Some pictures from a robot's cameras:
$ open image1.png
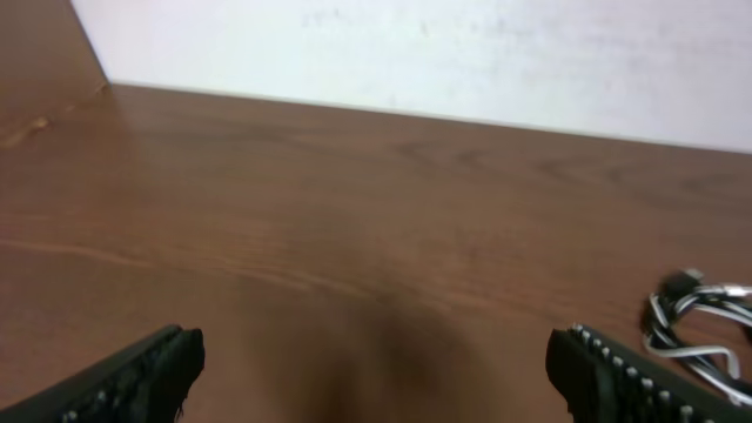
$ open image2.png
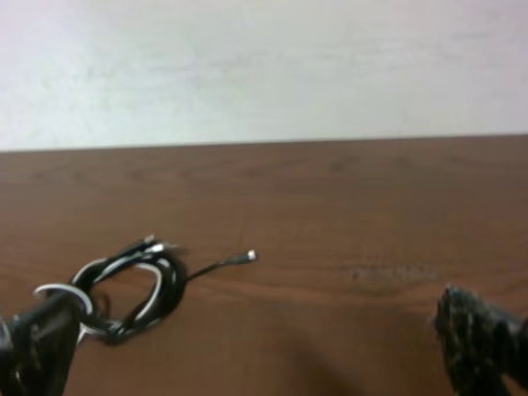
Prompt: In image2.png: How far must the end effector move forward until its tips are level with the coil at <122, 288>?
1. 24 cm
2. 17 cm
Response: 1. 24 cm

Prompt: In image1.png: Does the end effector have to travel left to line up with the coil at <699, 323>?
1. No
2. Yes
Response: 1. No

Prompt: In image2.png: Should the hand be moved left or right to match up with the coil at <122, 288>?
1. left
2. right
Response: 1. left

